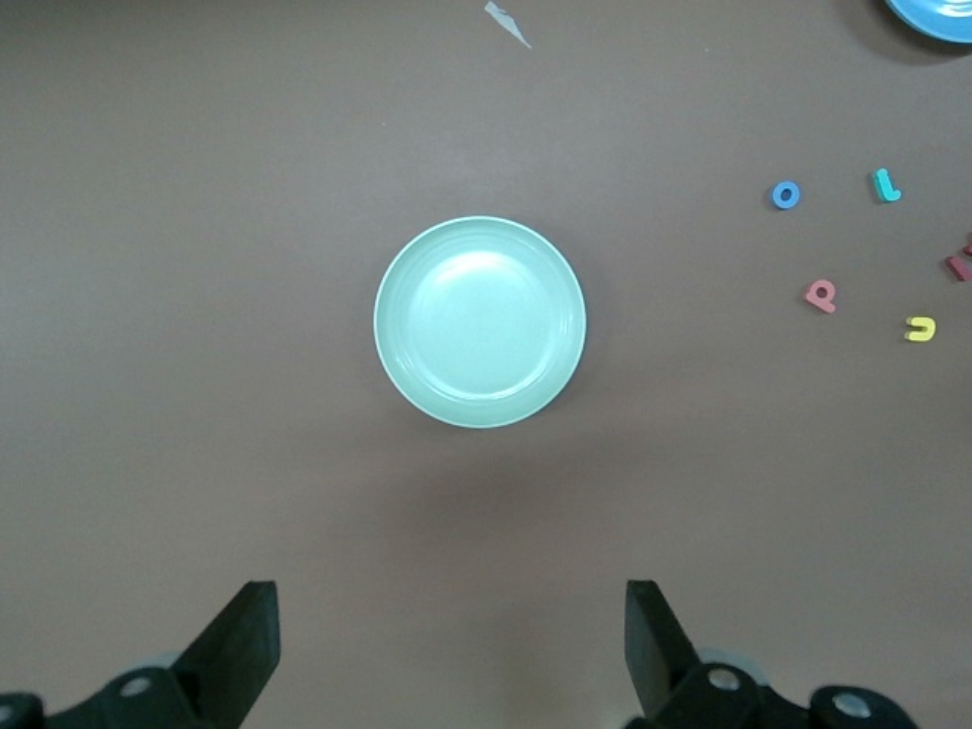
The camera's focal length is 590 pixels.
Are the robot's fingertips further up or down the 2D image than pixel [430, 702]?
up
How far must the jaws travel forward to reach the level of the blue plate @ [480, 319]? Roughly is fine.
16 inches
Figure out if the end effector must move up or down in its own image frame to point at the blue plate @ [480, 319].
up
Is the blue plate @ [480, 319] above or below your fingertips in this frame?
above
